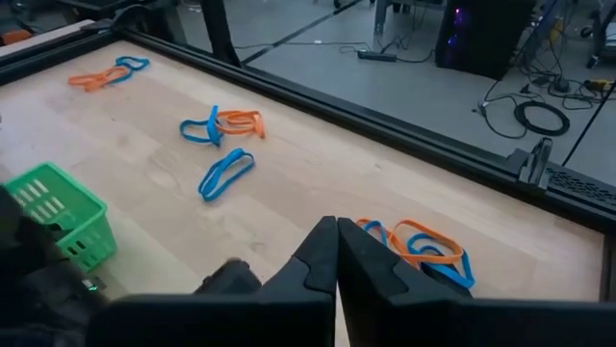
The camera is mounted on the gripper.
Which gripper side, left or right, should face away from the short orange stretch near (405, 222) for a sideways push, as the camera sees it?
Answer:
left
If the gripper closed right now aiming at the short orange stretch near (405, 222), on which side of the gripper, from the camera's view, would the short orange stretch near (405, 222) be left behind, left or right?
Answer:
right
